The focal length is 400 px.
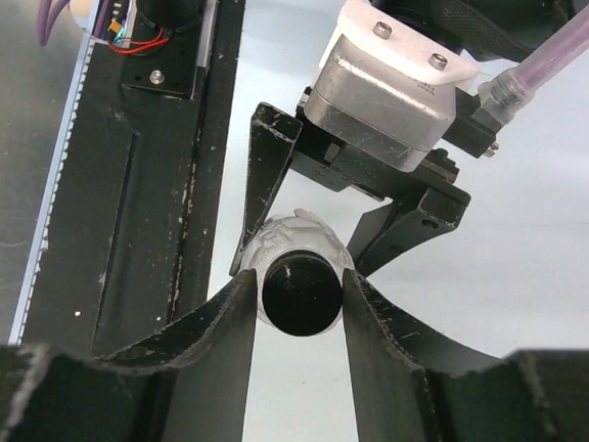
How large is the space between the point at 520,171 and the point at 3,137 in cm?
57.0

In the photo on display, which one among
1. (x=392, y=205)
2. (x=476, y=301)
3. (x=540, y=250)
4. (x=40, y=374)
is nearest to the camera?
(x=40, y=374)

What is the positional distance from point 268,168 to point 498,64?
1.526ft

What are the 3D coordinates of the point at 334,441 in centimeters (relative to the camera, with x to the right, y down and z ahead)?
(3.8, 20.8, 36.9)

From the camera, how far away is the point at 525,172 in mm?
491

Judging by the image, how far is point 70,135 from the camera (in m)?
0.40

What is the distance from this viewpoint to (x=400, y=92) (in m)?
0.12

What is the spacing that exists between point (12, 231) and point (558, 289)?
578mm

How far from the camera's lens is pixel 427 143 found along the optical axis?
12.4cm

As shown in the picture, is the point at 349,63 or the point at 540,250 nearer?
the point at 349,63

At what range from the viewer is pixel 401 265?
16.86 inches

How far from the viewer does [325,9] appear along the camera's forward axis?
0.50 m

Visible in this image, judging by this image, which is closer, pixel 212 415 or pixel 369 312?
pixel 212 415

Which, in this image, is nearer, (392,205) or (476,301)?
(392,205)

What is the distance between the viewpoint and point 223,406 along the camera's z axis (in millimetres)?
85

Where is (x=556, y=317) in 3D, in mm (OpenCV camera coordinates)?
(301, 111, 446)

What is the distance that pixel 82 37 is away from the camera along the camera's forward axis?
1.408 feet

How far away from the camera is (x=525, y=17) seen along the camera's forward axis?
16.3 cm

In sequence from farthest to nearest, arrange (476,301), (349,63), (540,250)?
(540,250), (476,301), (349,63)

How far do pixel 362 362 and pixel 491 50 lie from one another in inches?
6.26

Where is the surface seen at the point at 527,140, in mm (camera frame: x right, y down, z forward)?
(297, -102, 505)

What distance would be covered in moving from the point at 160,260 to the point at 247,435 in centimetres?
18.2
